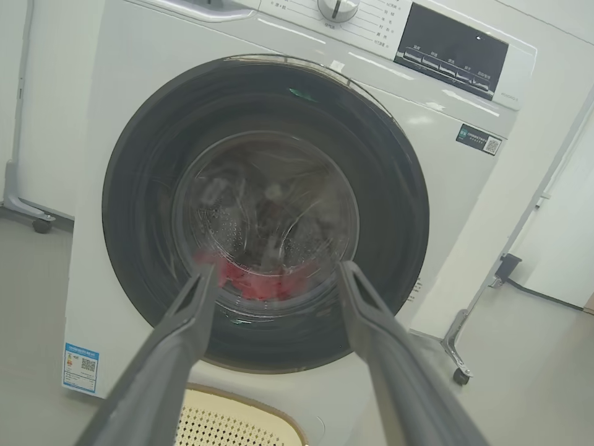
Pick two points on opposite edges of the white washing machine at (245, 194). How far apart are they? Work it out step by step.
Actual size ≈ 58.0 cm
Opposite edges: (84, 158), (454, 242)
Size in pixels = √((454 − 84)² + (242 − 158)²) = 379 px
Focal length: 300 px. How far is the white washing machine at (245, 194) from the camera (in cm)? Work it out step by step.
Distance = focal length × actual size / size in pixels = 300 × 58.0 / 379 = 45.9 cm
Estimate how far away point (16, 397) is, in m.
0.526
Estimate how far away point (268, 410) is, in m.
0.553
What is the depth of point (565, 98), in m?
0.945
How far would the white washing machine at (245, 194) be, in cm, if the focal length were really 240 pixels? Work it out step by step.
Distance = focal length × actual size / size in pixels = 240 × 58.0 / 379 = 36.7 cm
